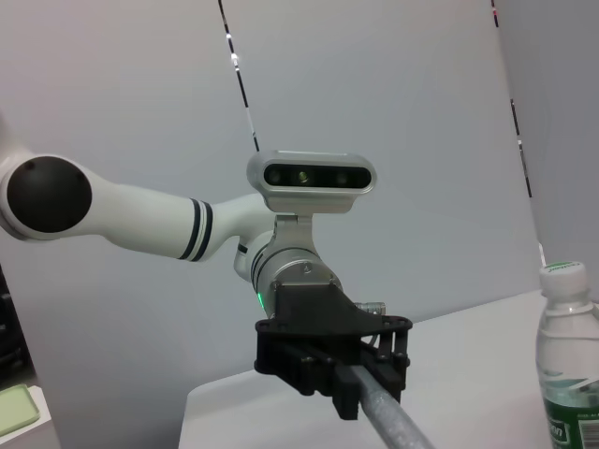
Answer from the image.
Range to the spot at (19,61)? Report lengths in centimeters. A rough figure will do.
Approx. 79 cm
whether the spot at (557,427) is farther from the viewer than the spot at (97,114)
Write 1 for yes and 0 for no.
0
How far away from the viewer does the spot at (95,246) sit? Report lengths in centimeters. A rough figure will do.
Approx. 83 cm
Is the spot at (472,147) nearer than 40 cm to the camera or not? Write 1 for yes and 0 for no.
0
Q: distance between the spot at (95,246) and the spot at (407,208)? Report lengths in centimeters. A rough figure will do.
Approx. 47 cm
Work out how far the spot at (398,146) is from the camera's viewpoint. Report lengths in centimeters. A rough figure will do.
Approx. 87 cm
